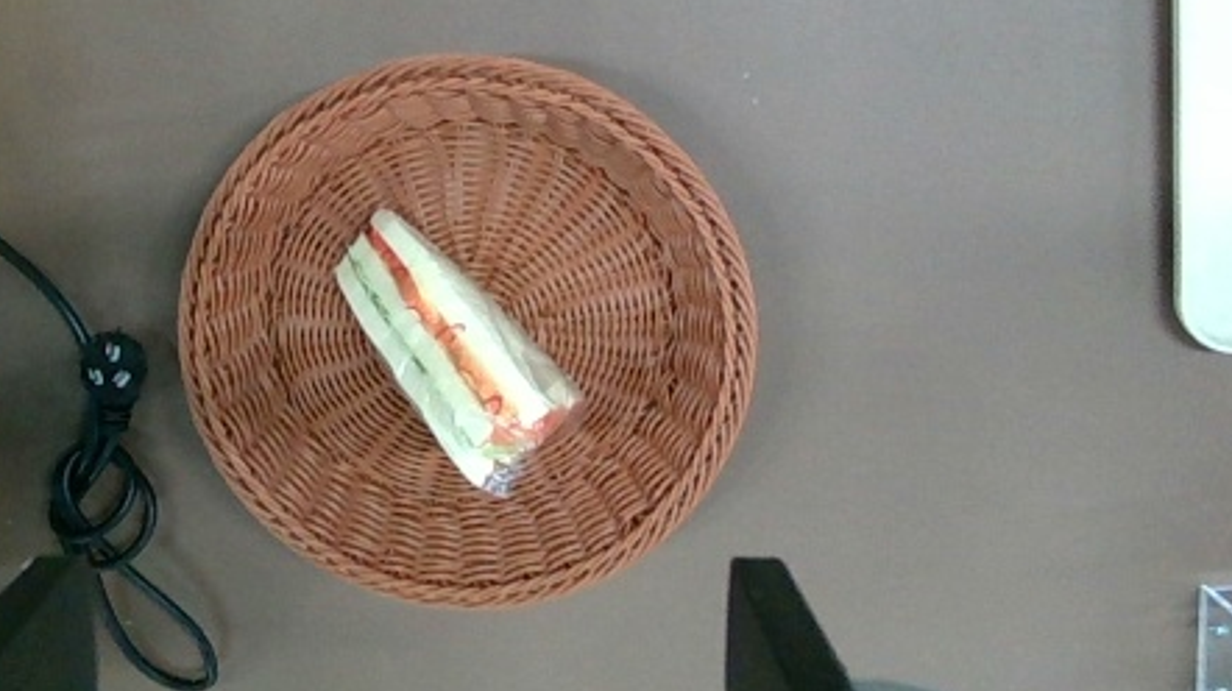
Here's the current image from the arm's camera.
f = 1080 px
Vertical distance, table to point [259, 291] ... 2 centimeters.
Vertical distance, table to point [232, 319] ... 4 centimeters.
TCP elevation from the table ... 43 centimeters.
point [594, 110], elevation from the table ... 6 centimeters.
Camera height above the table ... 58 centimeters.
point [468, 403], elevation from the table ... 11 centimeters.
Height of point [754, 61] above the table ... 0 centimeters.
